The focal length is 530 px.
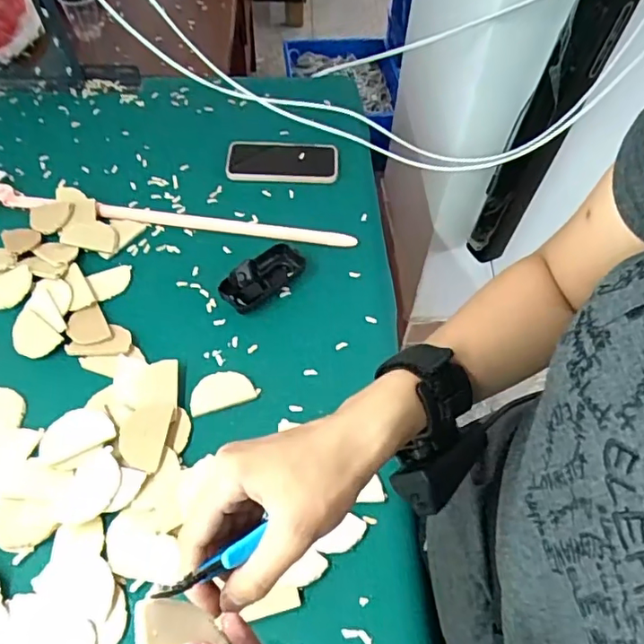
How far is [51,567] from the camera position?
46.2 centimetres

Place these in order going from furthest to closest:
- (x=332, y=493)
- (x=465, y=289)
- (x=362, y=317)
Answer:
(x=465, y=289), (x=362, y=317), (x=332, y=493)

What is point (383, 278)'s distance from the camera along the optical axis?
0.669m

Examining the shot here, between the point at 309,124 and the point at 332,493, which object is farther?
the point at 309,124

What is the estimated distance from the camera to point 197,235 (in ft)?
2.316

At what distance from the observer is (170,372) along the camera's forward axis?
1.879 feet

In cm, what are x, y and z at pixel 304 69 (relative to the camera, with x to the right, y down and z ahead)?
(-6.1, -87.6, 182.9)

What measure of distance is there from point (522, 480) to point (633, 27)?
650 mm

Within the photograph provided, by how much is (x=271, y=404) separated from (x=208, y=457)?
0.087 metres

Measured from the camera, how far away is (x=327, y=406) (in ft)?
1.861

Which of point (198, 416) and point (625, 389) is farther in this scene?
point (198, 416)

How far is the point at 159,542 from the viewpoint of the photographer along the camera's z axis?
47.3 centimetres

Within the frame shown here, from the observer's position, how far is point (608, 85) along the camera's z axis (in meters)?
0.707

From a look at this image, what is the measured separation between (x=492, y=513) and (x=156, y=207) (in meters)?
0.579

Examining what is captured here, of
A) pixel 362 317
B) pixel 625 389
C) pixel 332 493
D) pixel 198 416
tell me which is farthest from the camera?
pixel 362 317

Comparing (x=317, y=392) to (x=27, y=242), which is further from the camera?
(x=27, y=242)

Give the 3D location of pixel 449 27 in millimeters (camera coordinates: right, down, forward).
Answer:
(182, -419, 750)

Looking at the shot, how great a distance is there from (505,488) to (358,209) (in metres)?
0.485

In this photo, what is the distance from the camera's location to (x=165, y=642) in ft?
0.730

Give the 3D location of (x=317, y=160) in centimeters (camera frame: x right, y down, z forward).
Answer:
(-0.7, -23.7, 77.2)

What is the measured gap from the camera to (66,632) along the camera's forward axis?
43.7 centimetres

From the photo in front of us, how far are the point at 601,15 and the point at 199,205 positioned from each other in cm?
55.9

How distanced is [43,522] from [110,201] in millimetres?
427
